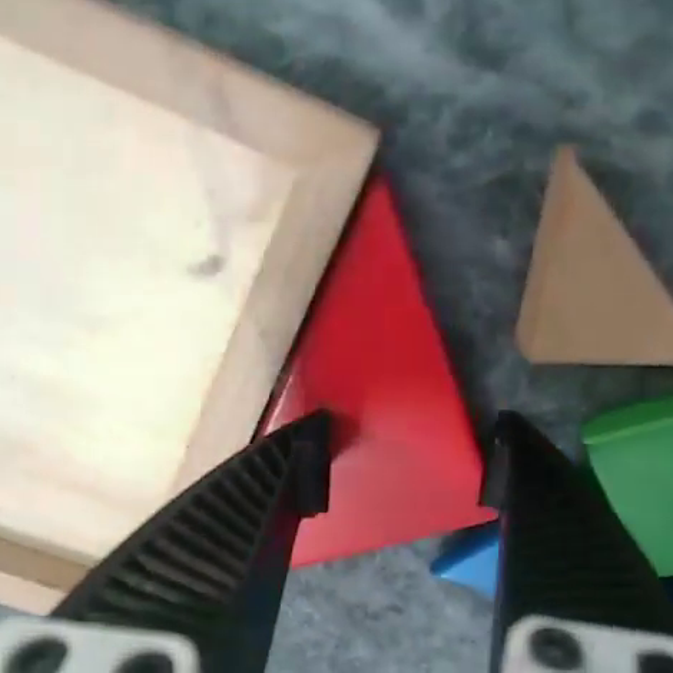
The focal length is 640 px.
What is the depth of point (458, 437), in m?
0.12
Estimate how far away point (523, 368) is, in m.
0.11
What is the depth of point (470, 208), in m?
0.10
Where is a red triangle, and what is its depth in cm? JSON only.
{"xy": [383, 387], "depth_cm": 11.6}
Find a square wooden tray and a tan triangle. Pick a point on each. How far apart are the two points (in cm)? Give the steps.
Square wooden tray: pixel (310, 242), depth ≈ 10.4 cm
Tan triangle: pixel (606, 294), depth ≈ 10.6 cm
Gap across the image ≈ 4.9 cm
Depth gap = 10.6 − 10.4 = 0.2 cm
Total distance = √(gap across the image² + depth gap²) = √(4.9² + 0.2²) = 4.9 cm
